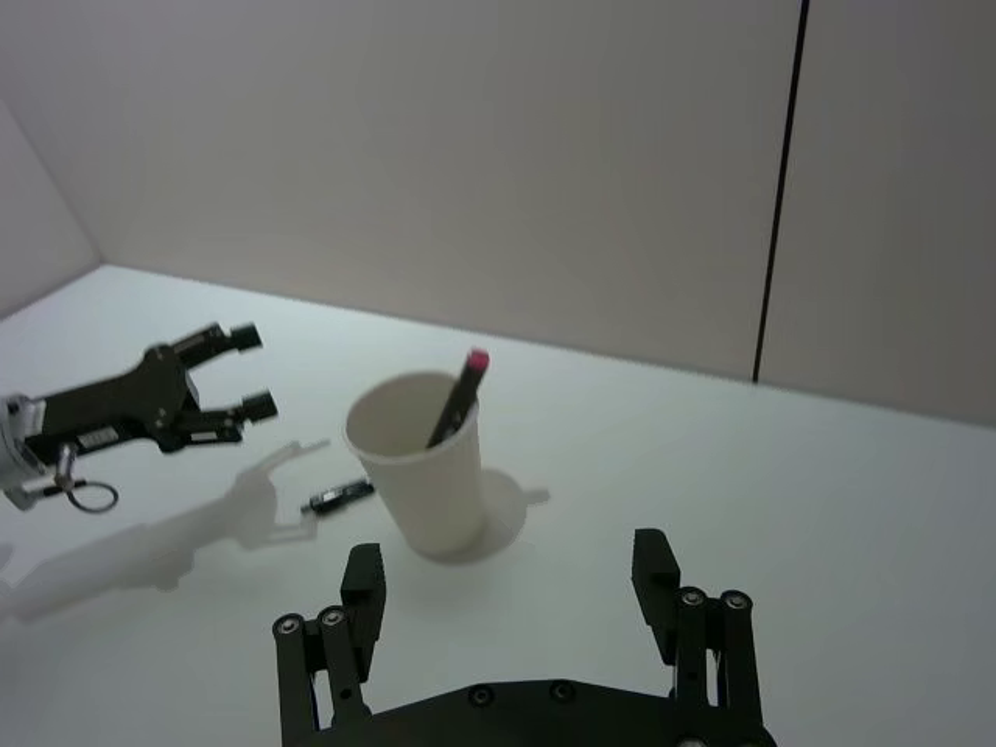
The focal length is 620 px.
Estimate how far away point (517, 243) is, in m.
0.56
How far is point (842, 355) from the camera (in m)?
0.48
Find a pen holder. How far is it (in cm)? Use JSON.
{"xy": [427, 486], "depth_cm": 37.8}
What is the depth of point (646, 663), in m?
0.36
